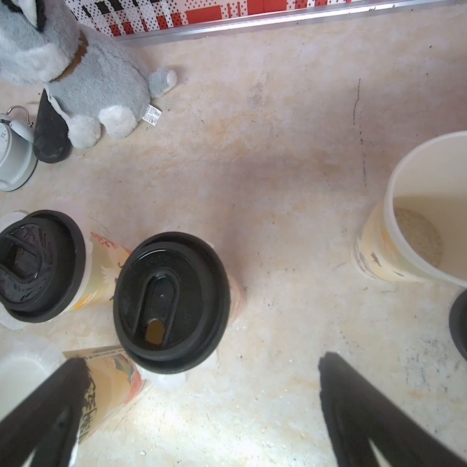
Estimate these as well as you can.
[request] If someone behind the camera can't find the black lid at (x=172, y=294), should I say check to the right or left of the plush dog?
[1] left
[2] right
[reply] [2]
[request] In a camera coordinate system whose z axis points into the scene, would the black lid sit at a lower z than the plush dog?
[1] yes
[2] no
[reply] [1]
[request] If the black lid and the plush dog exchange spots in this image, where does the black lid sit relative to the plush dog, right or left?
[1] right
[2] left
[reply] [2]
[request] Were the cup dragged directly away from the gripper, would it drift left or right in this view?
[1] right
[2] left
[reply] [2]
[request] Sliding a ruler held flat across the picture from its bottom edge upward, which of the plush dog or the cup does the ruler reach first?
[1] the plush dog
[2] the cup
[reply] [2]
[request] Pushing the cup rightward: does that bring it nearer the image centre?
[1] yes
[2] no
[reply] [1]
